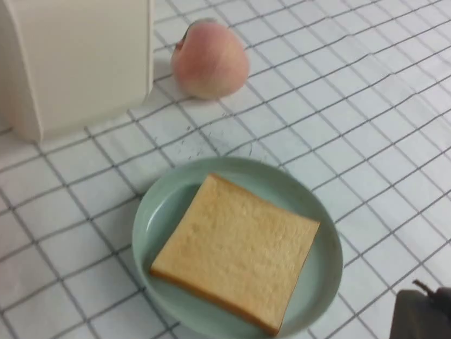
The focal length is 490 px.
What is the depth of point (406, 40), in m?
0.71
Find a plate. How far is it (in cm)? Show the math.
Pixel: (165, 202)
Endpoints: (133, 250), (340, 250)
Apparent span = 340 - 133 = 207 px
True span ≈ 18.6 cm
Depth = focal length · true span / apparent span = 490 · 18.6 / 207 = 44.0 cm
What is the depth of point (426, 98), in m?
0.64
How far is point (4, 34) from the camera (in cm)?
33.1
